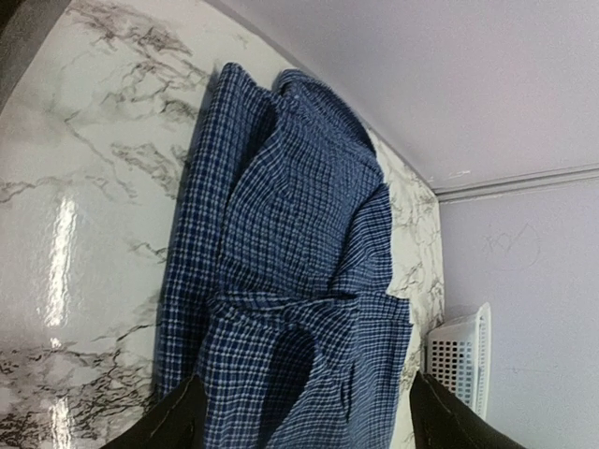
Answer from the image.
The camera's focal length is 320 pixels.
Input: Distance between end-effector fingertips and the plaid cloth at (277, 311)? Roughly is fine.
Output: 3 in
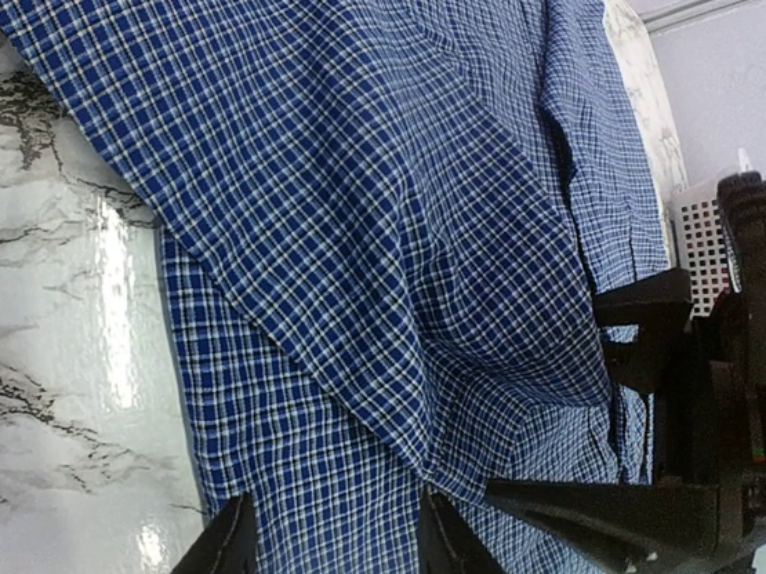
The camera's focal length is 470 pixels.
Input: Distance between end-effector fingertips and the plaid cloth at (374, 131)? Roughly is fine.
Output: 4 in
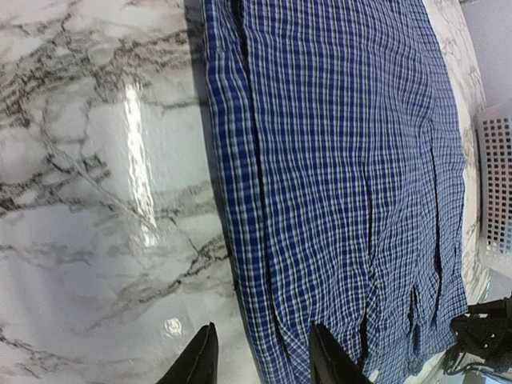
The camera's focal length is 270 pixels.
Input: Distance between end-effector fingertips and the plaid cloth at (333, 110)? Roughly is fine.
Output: 5 in
